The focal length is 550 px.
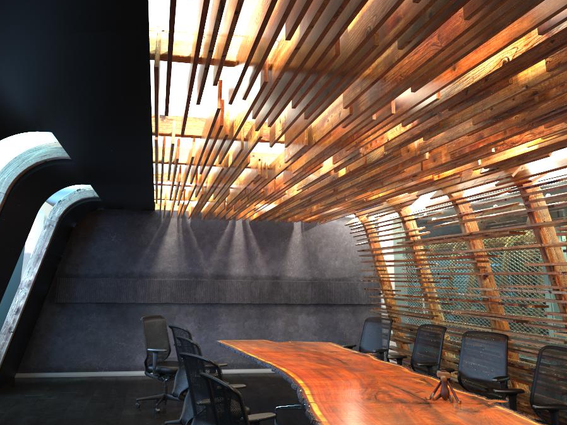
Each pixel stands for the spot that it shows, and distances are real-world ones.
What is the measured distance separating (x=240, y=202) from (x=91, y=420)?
3.57 m

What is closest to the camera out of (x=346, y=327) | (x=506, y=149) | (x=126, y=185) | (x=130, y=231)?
(x=506, y=149)

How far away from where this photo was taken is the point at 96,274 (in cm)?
1083

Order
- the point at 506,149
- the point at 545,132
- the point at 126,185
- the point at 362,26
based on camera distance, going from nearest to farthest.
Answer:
the point at 362,26, the point at 545,132, the point at 506,149, the point at 126,185

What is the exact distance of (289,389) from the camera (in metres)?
9.74

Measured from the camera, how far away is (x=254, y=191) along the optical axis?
756 cm

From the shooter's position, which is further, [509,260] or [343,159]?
[509,260]

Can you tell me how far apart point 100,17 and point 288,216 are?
26.1 ft

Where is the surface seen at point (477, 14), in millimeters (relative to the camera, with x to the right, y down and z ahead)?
(846, -862, 2329)

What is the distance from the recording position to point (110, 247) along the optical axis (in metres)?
10.9

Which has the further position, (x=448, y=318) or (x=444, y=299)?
(x=448, y=318)

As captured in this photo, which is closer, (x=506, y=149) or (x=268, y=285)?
(x=506, y=149)

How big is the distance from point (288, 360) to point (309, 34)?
5184mm

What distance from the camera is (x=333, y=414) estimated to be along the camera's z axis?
4425 millimetres

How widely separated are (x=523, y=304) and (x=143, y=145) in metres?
4.35

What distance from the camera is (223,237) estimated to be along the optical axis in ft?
37.5

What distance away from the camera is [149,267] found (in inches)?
435

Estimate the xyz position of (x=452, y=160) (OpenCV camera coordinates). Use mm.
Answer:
(1617, -500, 5302)

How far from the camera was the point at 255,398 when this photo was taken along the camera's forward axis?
8.98 metres

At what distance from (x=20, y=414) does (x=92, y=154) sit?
405 centimetres

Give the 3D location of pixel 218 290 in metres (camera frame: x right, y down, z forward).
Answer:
(-1.28, 1.52, 11.28)

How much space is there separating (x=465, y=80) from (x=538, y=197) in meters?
3.16

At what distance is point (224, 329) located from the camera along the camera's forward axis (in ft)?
36.9
